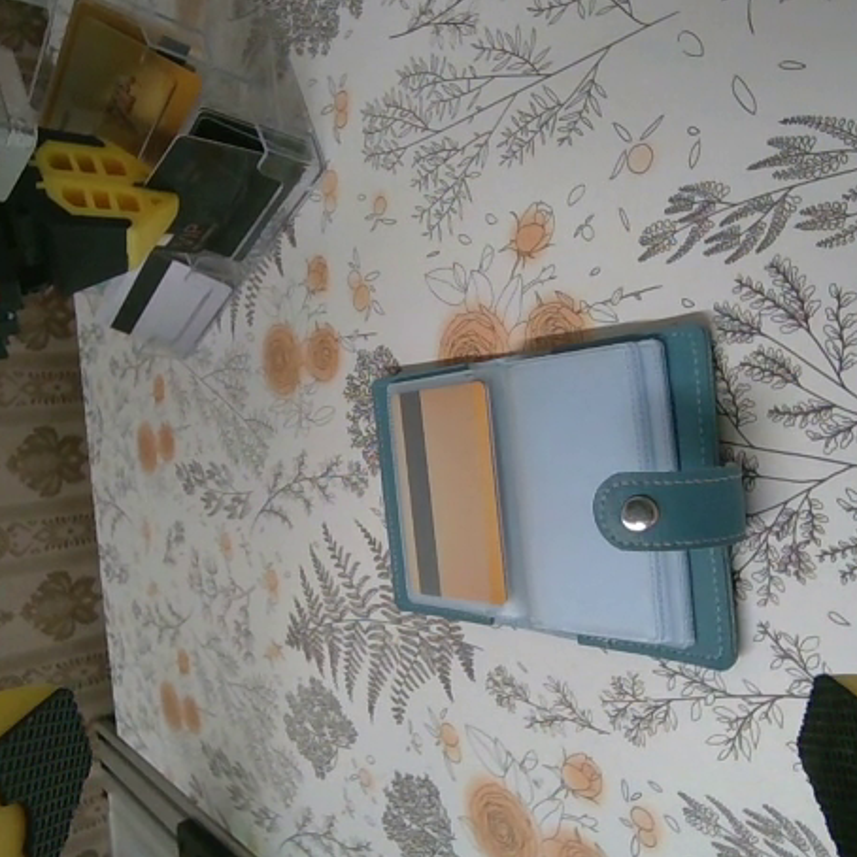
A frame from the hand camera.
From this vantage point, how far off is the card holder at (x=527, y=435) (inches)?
10.3 inches from the camera.
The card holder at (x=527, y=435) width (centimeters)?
It's about 9.9 centimeters across.
